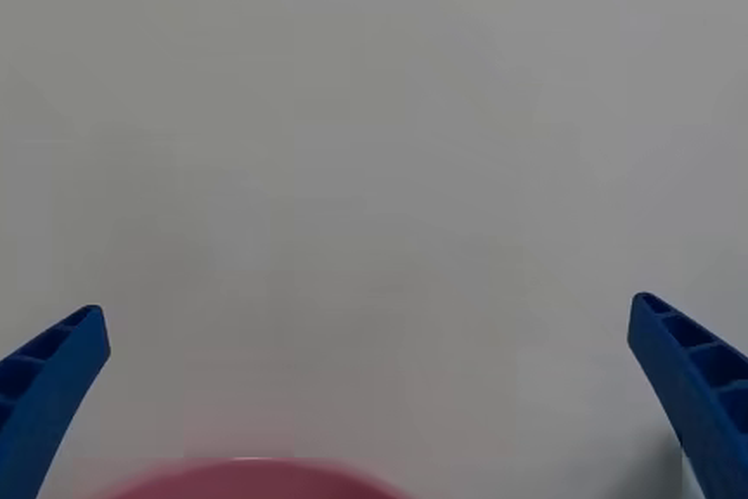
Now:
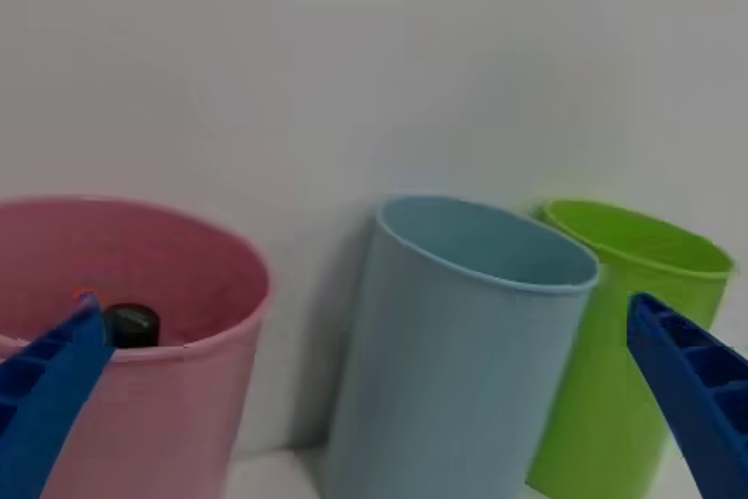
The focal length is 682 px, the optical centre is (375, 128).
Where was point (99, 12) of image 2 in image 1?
[279, 188]
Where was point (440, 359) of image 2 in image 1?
out of view
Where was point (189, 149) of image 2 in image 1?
[403, 367]
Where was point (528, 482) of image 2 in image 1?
out of view
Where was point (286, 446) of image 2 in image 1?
out of view
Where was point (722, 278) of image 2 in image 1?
out of view
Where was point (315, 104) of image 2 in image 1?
[589, 297]
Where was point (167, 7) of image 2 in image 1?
[374, 175]
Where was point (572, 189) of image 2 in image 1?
out of view
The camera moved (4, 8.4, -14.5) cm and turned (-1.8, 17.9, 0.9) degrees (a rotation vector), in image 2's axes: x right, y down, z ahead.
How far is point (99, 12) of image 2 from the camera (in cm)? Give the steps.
Match in image 1: (279, 188)
Lens distortion: small
Without the rotation = (279, 188) rotated by (1.8, -17.9, -0.9) degrees = (45, 175)
Disparity in y = 175 − 12 = 163 px
Pixels from centre = 175 − 128 = 47 px
Depth = (focal length × move down − pixels from centre × move ahead) / disparity = (682 × 8.4 − 47 × (-14.5)) / 163 = (5728.8 − (-681.5)) / 163 = 6410.3 / 163 = 39.3 cm
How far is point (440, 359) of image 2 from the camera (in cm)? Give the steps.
Match in image 1: out of view, so can't triangulate
Depth by eye ≈ 42.8 cm
